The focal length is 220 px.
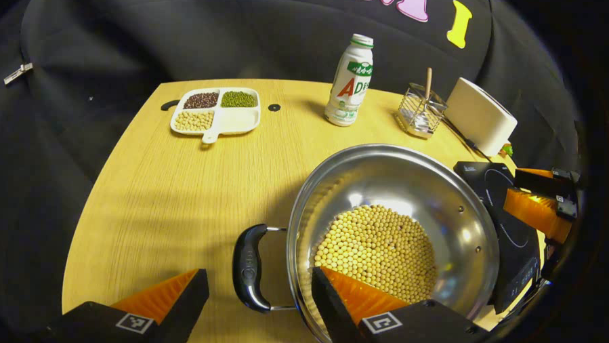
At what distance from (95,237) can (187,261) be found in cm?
13.3

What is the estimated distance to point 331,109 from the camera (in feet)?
1.317

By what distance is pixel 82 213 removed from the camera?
0.171 metres

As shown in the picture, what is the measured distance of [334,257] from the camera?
225 mm

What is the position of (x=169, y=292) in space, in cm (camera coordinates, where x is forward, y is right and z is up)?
(8.7, -7.2, -7.9)

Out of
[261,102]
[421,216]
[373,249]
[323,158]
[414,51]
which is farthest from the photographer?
[414,51]

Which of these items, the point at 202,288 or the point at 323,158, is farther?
the point at 323,158

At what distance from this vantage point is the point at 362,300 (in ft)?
0.319

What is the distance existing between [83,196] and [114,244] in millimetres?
459

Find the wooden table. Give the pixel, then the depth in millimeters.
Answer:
[162, 198], 227 millimeters

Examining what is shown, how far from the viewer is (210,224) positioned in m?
0.222

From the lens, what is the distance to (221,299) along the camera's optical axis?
16.5 cm

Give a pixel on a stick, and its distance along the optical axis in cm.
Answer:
(428, 83), 42.5 cm

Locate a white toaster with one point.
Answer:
(479,116)

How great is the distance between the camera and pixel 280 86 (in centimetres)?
50.2

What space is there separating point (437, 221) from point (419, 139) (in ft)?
0.824

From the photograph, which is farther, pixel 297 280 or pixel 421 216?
pixel 421 216

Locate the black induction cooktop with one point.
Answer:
(502, 224)

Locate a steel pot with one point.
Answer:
(454,211)

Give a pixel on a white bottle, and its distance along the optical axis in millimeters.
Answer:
(349, 82), 342 millimeters

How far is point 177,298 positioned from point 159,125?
35.6cm

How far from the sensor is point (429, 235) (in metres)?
0.263

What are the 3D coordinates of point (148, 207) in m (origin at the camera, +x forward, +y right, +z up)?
(0.212, -0.189, -0.052)
